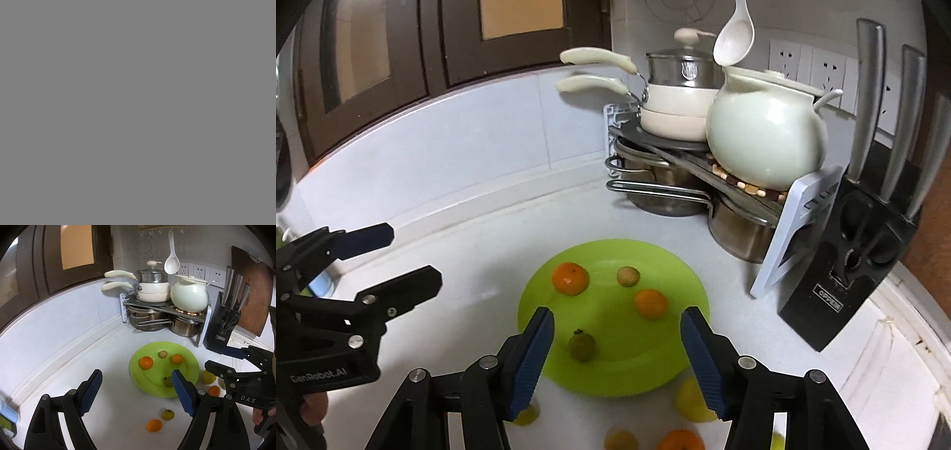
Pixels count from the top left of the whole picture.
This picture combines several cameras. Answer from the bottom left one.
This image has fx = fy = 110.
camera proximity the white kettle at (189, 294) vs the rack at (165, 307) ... The white kettle
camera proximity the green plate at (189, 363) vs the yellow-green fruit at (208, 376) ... The yellow-green fruit
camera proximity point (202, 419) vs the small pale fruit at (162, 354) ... Point (202, 419)
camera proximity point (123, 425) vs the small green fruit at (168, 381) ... Point (123, 425)
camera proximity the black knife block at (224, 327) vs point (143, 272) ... The black knife block at (224, 327)
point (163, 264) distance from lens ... 37 centimeters
